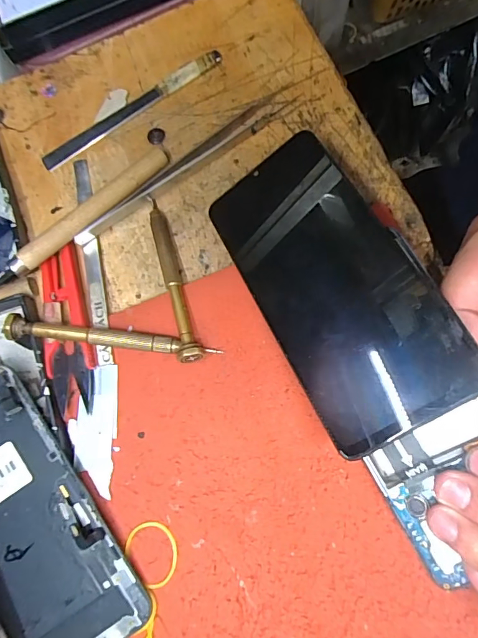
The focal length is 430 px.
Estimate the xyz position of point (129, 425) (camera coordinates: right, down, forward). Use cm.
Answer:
(-5.7, 5.6, 22.7)

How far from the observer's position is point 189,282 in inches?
9.69

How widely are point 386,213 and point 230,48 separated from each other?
14.6 cm

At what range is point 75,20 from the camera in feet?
0.99

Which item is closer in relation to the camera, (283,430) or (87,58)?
(283,430)

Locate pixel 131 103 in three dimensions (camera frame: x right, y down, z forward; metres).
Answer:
(-0.067, -0.135, 0.272)

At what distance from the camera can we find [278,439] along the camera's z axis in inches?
8.66

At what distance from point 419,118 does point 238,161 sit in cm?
61.9

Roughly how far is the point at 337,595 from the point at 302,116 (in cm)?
25.7

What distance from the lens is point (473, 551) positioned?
0.574 feet

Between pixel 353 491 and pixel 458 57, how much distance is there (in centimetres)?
69.3

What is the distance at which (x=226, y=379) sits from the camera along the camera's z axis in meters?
0.23

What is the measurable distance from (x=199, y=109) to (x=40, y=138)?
10.2 centimetres

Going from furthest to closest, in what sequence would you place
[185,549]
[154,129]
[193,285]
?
1. [154,129]
2. [193,285]
3. [185,549]

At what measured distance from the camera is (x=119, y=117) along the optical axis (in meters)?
0.27

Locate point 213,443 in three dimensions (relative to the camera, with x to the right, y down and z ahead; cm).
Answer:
(-1.3, 6.3, 22.2)

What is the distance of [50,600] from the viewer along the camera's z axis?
204 millimetres

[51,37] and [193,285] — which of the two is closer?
[193,285]

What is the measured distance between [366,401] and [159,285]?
129 millimetres

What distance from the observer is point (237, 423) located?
0.22 meters

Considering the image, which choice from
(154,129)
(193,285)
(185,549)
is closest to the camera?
(185,549)

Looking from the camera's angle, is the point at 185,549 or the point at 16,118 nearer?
the point at 185,549

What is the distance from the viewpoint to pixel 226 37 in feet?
0.91
